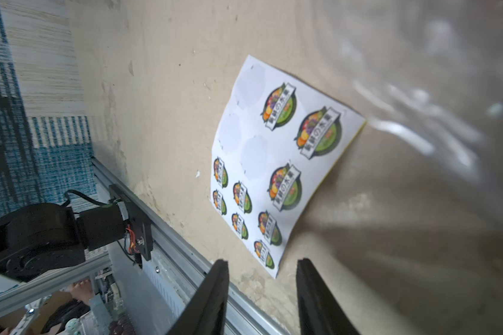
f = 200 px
- Vertical gripper aim correction toward the white sticker sheet at pixel (287,131) (wrist cam): up
- left or right from the jaws to the white sticker sheet at pixel (287,131): right
